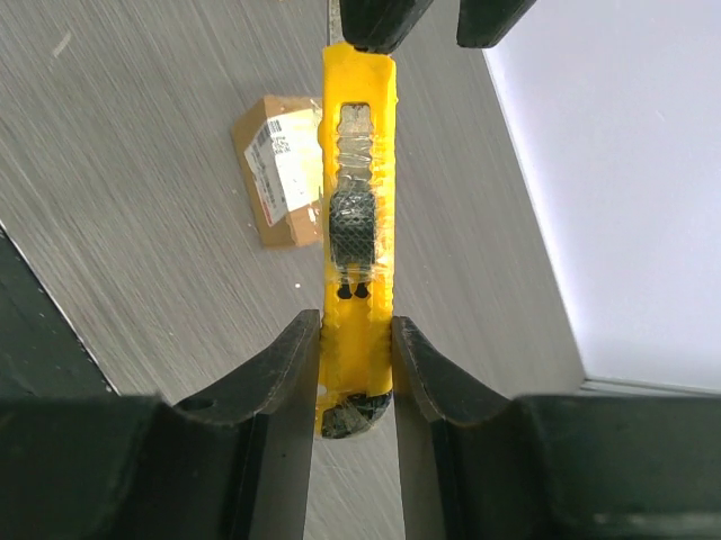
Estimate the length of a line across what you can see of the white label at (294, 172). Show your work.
Physical span ≈ 7.4 cm
Opposite edges: (275, 116), (305, 204)
Apparent span = √((305 - 275)² + (204 - 116)²) = 93 px
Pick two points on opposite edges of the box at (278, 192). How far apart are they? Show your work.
Physical span ≈ 12.5 cm
Opposite edges: (275, 95), (280, 246)
Apparent span = √((280 - 275)² + (246 - 95)²) = 151 px
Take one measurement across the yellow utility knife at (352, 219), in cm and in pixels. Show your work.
Physical span ≈ 2.1 cm
Opposite edges: (324, 219), (394, 220)
Apparent span = √((394 - 324)² + (220 - 219)²) = 70 px
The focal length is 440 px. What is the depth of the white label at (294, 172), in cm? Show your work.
Depth = focal length × physical span / apparent span = 440 × 7.4 / 93 = 35.0 cm
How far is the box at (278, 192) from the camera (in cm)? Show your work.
Depth = focal length × physical span / apparent span = 440 × 12.5 / 151 = 36.4 cm
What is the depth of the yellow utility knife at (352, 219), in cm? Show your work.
Depth = focal length × physical span / apparent span = 440 × 2.1 / 70 = 13.2 cm
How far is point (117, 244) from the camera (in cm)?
35.2
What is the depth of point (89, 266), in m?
0.338
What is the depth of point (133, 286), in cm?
35.7
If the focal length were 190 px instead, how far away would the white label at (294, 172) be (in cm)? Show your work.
Depth = focal length × physical span / apparent span = 190 × 7.4 / 93 = 15.1 cm
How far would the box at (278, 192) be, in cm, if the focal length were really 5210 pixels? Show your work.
Depth = focal length × physical span / apparent span = 5210 × 12.5 / 151 = 431.3 cm
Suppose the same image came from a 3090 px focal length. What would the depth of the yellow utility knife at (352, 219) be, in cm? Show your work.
Depth = focal length × physical span / apparent span = 3090 × 2.1 / 70 = 92.7 cm
